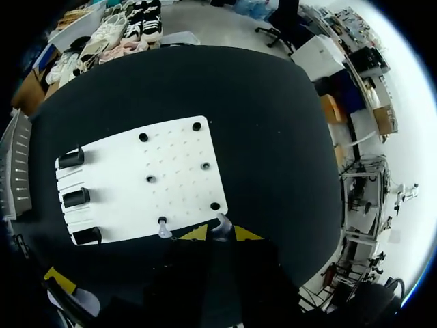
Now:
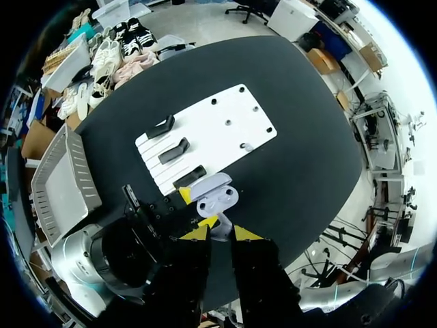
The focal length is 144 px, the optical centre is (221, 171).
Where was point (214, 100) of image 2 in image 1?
[144, 136]
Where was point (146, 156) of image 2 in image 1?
[59, 185]
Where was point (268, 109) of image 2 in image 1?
[226, 172]
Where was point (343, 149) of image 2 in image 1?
[320, 234]
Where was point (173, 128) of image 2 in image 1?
[85, 162]
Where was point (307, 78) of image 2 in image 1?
[311, 131]
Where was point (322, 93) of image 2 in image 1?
[323, 157]
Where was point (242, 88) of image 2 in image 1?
[198, 124]
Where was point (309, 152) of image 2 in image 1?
[269, 242]
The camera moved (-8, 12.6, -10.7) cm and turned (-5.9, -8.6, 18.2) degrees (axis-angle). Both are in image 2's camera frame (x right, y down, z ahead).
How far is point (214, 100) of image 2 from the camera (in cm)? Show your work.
Same point in image 1: (144, 136)
Lens distortion: too large to triangulate
Estimated depth ≈ 29.8 cm
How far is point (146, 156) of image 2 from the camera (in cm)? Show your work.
Same point in image 1: (59, 185)
Lens distortion: too large to triangulate
Estimated depth ≈ 28.1 cm
